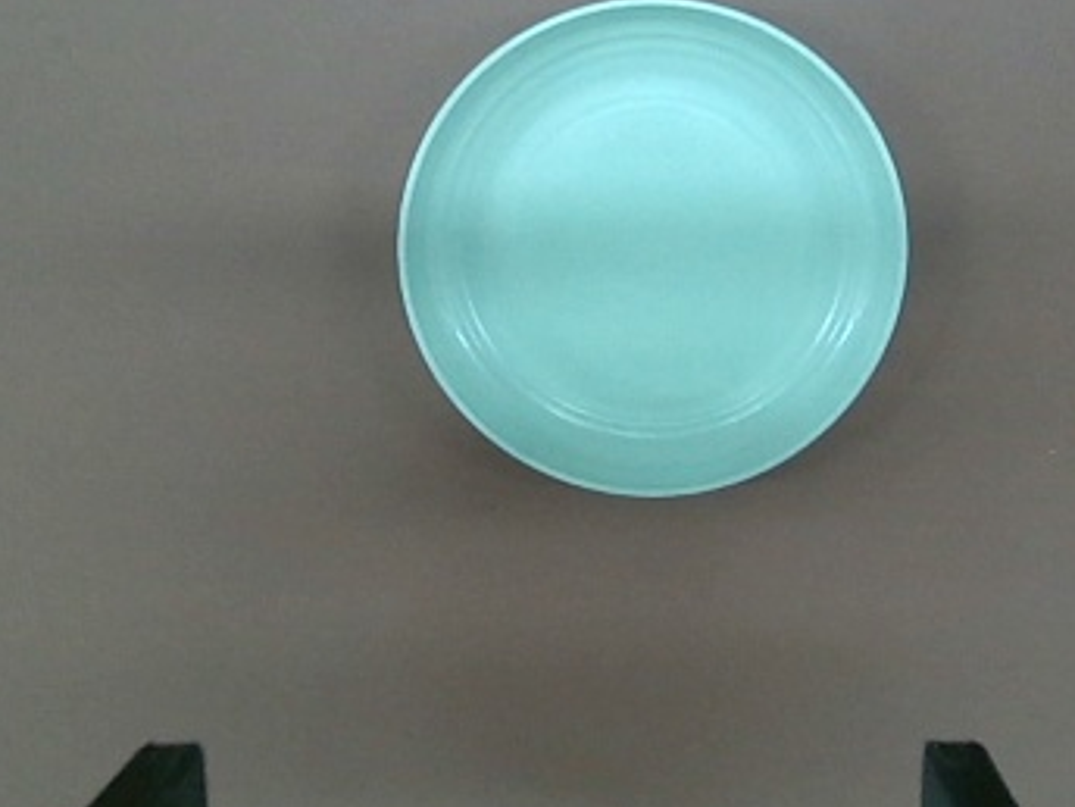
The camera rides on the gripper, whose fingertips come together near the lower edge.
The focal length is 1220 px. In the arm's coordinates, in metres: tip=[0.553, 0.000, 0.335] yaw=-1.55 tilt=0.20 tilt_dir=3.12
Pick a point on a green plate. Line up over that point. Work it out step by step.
Green plate: at (651, 220)
Where the gripper would land: (623, 230)
Error right in the image ≈ 0.011 m
Error up in the image ≈ 0.004 m
Image right, in the arm's axes = (cos(yaw), sin(yaw)) = (cos(-1.55), sin(-1.55)) = (0.021, -1.000)
Image up, in the arm's axes = (-sin(yaw), cos(yaw)) = (1.000, 0.021)
Move = error right * image right + error up * image up = 0.011 * (0.021, -1.000) + 0.004 * (1.000, 0.021) = (0.004, -0.011) m
Goal = tip + move = (0.553, 0.000) + (0.004, -0.011) = (0.557, -0.011) m
Length of the move = sqrt(0.004^2 + (-0.011)^2) = 0.012 m
Lined up already (within 0.02 m)? 0.012 < 0.02, so yes
